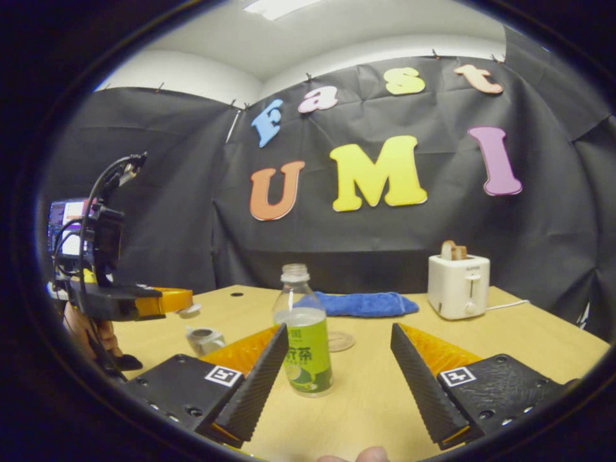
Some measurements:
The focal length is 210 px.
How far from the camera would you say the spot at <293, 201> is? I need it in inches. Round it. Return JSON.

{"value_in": 36}

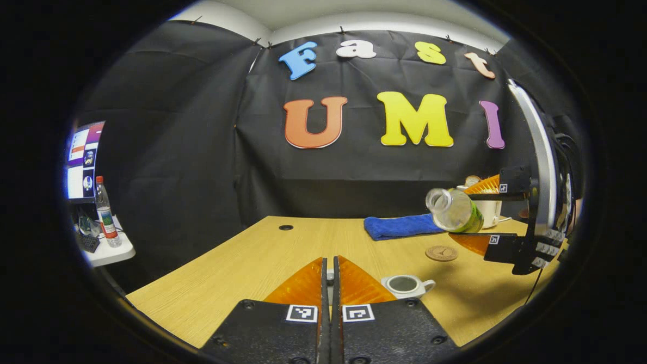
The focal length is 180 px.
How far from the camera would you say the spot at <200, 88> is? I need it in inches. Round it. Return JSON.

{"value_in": 23}

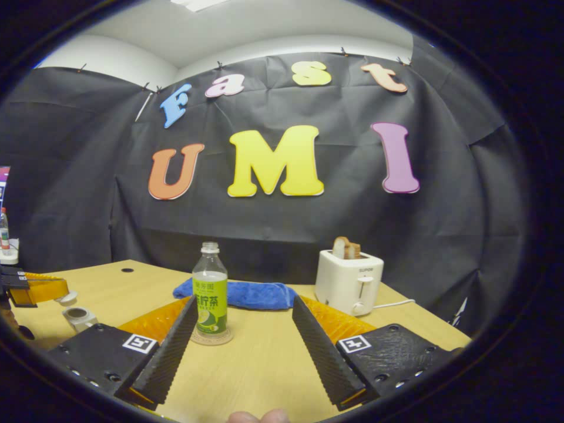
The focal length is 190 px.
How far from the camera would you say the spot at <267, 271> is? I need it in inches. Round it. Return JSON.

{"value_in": 25}

